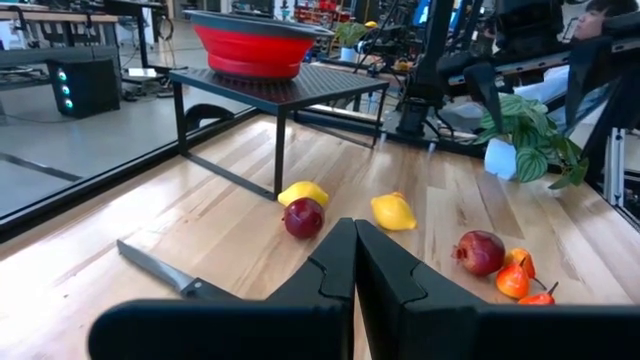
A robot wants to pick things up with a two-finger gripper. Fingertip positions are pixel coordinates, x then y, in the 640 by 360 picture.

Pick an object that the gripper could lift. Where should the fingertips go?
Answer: [[361, 211], [423, 227]]

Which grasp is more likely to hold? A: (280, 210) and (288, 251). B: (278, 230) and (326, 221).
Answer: B

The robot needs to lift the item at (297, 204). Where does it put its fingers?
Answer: [[274, 224], [331, 230]]

